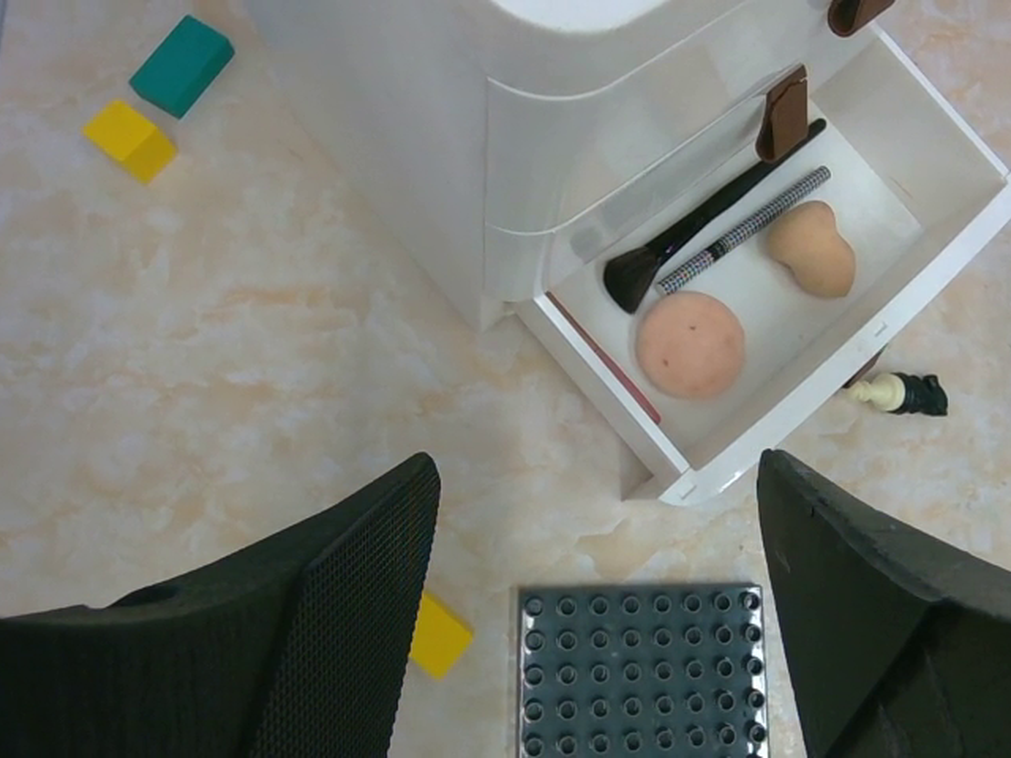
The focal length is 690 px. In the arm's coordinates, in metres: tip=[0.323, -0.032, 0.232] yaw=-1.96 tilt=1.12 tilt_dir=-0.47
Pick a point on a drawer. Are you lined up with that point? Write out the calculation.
Drawer: at (923, 193)
Going straight down, the gripper lands at: (530, 515)
Offset right in the picture ~ 0.222 m
Offset up in the picture ~ 0.186 m
Picture right, in the arm's axes = (cos(yaw), sin(yaw)) = (cos(-1.96), sin(-1.96)) = (-0.379, -0.925)
Picture up, in the arm's axes = (-sin(yaw), cos(yaw)) = (0.925, -0.379)
Move = offset right * picture right + offset up * picture up = 0.222 * (-0.379, -0.925) + 0.186 * (0.925, -0.379) = (0.088, -0.276) m
New position = tip + move = (0.323, -0.032) + (0.088, -0.276) = (0.411, -0.308) m
Distance to move = sqrt(0.088**2 + (-0.276)**2) = 0.290 m
Lined up (within 0.02 m)? 0.290 >= 0.02, so no
